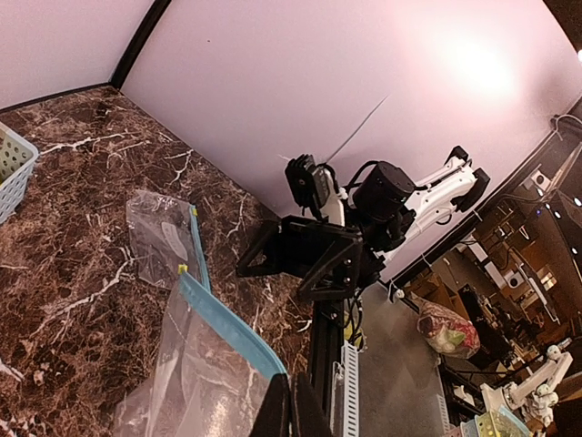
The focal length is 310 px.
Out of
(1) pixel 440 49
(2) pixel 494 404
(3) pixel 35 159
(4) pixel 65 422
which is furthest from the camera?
(2) pixel 494 404

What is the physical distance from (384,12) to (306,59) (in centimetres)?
22.5

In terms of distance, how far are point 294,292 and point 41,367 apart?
46.8 centimetres

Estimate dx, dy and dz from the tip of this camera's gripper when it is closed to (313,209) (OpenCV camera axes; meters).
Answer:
(0.029, -0.065, 0.239)

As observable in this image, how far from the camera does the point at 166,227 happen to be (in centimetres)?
48.8

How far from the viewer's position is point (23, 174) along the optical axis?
0.29m

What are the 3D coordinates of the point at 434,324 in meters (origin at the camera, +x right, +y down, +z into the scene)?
(0.427, 0.295, 0.780)

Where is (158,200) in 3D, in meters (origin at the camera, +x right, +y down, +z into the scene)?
(-0.209, -0.032, 0.496)

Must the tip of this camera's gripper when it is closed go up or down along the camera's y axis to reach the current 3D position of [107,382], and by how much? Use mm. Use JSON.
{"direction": "down", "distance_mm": 122}

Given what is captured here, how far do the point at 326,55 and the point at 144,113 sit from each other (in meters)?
0.47

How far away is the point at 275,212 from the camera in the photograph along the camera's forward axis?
2.853 ft

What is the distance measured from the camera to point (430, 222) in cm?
56.3

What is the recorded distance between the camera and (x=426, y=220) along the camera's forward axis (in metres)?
0.55

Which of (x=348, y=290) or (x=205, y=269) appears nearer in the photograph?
(x=348, y=290)

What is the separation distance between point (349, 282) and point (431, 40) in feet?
2.10

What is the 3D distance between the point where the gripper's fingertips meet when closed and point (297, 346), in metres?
0.45

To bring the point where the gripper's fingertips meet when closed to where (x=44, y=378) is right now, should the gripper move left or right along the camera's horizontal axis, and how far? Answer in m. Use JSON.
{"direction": "left", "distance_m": 0.245}

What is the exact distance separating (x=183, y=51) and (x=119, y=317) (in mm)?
662

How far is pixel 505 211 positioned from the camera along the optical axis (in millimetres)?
724

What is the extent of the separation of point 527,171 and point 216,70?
0.87 metres

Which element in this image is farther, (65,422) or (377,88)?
(377,88)

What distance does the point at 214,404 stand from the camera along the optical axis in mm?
333

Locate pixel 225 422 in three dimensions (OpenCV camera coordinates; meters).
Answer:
(-0.071, 0.247, 0.322)

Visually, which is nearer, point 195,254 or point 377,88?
point 195,254

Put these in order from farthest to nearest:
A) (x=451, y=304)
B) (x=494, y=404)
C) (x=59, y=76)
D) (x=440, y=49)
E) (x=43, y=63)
1. (x=451, y=304)
2. (x=494, y=404)
3. (x=440, y=49)
4. (x=59, y=76)
5. (x=43, y=63)

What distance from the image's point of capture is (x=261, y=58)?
68.6cm

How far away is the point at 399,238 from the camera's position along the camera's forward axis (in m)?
0.43
